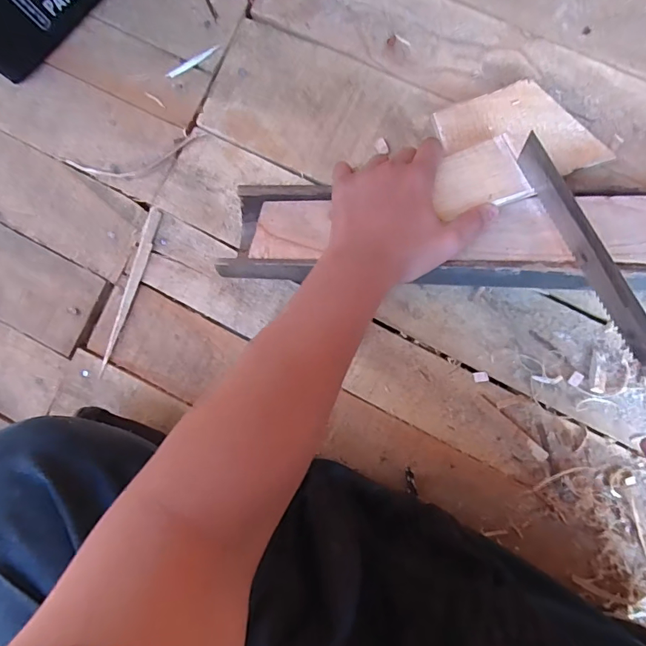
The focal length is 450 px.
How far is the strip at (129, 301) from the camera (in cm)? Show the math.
Edges: (154, 206), (102, 375)
Actual size ≈ 17.9 cm
Size in pixels = sqrt((154 - 102)^2 + (375 - 206)^2) = 177 px
Depth = focal length * actual size / size in pixels = 450 * 17.9 / 177 = 45.5 cm
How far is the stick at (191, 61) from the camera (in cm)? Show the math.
Edges: (167, 78), (220, 46)
Actual size ≈ 6.2 cm
Size in pixels = sqrt((220 - 167)^2 + (78 - 46)^2) = 62 px
Depth = focal length * actual size / size in pixels = 450 * 6.2 / 62 = 45.0 cm
